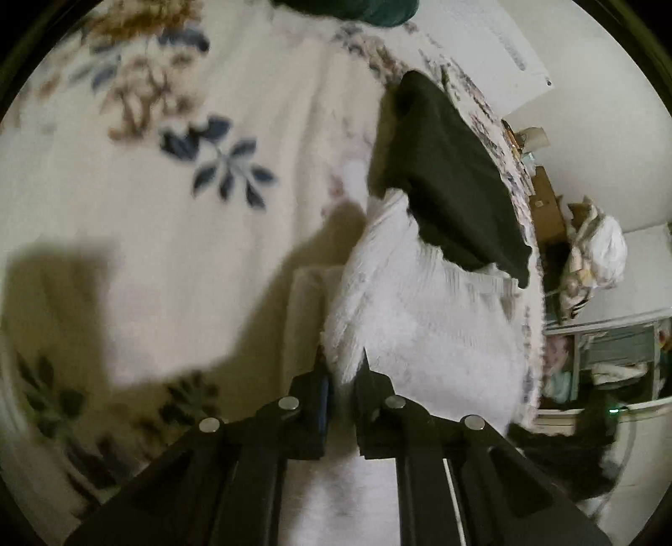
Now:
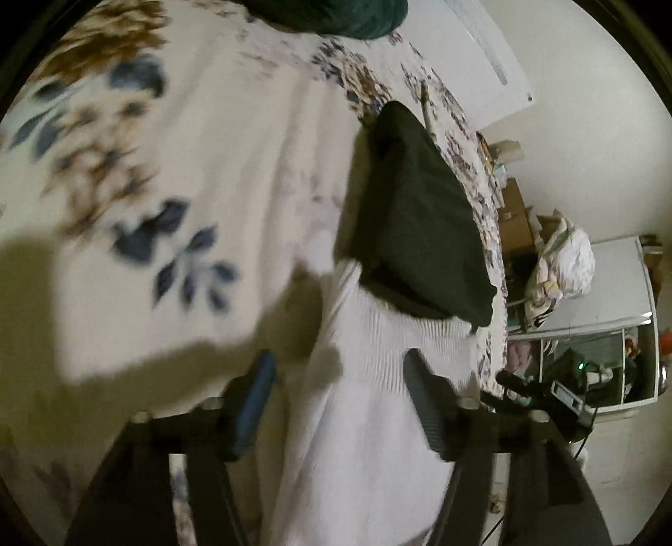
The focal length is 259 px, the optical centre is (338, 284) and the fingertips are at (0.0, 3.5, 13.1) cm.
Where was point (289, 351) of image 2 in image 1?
[326, 258]
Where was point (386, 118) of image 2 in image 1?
[406, 84]
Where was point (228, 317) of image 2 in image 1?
[265, 212]
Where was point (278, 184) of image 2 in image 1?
[312, 118]
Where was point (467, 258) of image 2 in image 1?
[495, 213]
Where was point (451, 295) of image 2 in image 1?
[487, 243]
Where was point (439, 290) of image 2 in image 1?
[474, 230]
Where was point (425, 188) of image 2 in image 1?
[450, 139]
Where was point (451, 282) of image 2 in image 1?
[485, 230]
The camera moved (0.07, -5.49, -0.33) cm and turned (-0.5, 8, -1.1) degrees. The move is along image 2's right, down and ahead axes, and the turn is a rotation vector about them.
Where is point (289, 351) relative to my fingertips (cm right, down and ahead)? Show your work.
In image 1: (326, 258)
Lens distortion: small
Without the rotation = (326, 258) rotated by (0.5, -8, 1.1) degrees = (290, 255)
Parallax in y = 255 - 351 = -96 px
Pixels from centre = 255 - 284 = -29 px
Depth = (focal length × move down - pixels from centre × move ahead) / parallax = (259 × (-5.49) - (-29) × (-0.33)) / (-96) = (-1421.91 - 9.57) / (-96) = -1431.48 / (-96) = 14.9 cm
Right of the camera ≈ -3.0 cm
Down from the camera ≈ 4.0 cm
Offset = (right, down, depth) - fingertips = (-3.0, 4.0, 14.9) - (0.0, 3.5, 13.1) = (-3.0, 0.5, 1.8) cm
Between the fingers? no
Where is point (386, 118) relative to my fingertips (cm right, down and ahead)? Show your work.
In image 1: (406, 84)
Lens distortion: too large to triangulate
Depth ≈ 24.7 cm
Right of the camera ≈ 5.4 cm
Down from the camera ≈ -19.1 cm
Offset = (right, down, depth) - fingertips = (5.4, -19.1, 24.7) - (0.0, 3.5, 13.1) = (5.4, -22.6, 11.6) cm
Between the fingers? no
